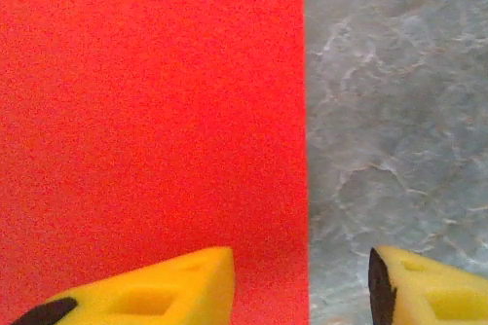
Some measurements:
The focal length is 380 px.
The in-plane displacement between the gripper axis and the red sheet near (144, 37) amounts to 4.4 centimetres left and 4.7 centimetres up.
Seen from the camera, the red sheet lies at a depth of 10.9 centimetres.
